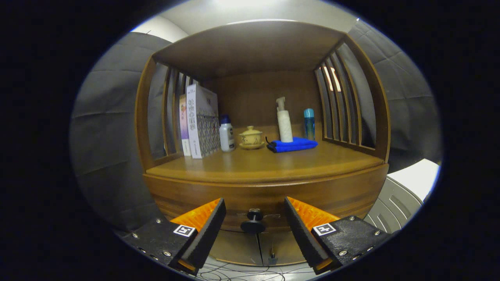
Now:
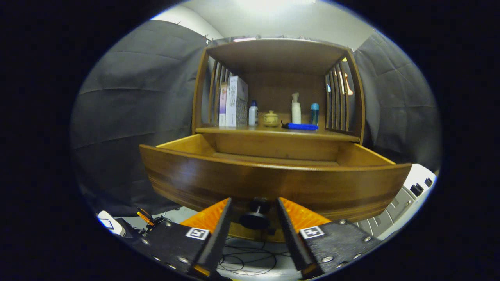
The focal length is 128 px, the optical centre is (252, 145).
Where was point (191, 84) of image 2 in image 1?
[161, 99]
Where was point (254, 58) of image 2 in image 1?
[219, 56]
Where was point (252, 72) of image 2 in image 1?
[221, 76]
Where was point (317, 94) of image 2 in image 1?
[309, 95]
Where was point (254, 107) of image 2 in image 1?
[225, 126]
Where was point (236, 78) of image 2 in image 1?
[193, 87]
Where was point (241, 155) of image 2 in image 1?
hidden
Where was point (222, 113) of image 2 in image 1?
[185, 139]
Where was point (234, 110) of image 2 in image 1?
[196, 135]
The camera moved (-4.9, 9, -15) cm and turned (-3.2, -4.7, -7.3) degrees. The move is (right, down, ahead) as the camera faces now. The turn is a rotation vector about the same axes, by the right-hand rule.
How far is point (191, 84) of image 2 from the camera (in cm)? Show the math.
In image 1: (161, 99)
Lens distortion: too large to triangulate
Depth ≈ 91.1 cm
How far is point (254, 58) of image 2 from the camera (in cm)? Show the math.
In image 1: (219, 56)
Lens distortion: too large to triangulate
Depth ≈ 44.8 cm
